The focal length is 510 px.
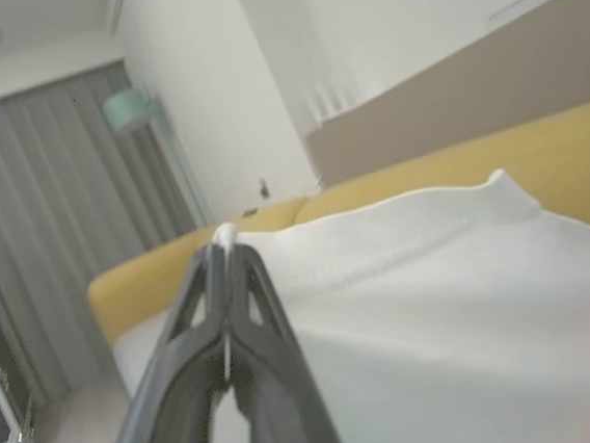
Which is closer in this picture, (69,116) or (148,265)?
(148,265)

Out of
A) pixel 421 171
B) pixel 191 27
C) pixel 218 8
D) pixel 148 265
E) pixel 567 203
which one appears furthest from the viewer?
pixel 148 265

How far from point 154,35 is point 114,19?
2.347ft

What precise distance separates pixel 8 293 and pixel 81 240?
1.924 ft

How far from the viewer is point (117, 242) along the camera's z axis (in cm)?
346.9

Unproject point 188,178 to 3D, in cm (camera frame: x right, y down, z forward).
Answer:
(-73.6, -29.9, 343.9)

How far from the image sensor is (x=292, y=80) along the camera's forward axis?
6.603 ft

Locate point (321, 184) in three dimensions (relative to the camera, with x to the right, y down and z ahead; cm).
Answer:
(9.9, -14.7, 204.4)

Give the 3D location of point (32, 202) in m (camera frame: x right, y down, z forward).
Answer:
(-1.788, -0.133, 3.256)

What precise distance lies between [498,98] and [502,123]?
0.060 m

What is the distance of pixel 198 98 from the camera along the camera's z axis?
2.708 metres

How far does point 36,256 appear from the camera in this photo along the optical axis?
3229 mm

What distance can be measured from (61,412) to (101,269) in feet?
3.173

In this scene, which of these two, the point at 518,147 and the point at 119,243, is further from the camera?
the point at 119,243

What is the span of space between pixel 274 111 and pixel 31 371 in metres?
2.428

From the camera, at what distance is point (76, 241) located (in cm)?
335.0

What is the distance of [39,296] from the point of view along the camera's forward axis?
321.2 cm

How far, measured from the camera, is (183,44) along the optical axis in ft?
8.477

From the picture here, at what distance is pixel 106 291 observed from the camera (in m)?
2.637

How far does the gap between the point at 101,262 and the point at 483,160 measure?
2969 mm

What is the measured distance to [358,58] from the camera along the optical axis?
1959 millimetres

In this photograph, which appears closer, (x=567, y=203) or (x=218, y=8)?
(x=567, y=203)

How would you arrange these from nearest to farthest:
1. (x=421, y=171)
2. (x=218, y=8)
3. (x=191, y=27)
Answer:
(x=421, y=171)
(x=218, y=8)
(x=191, y=27)
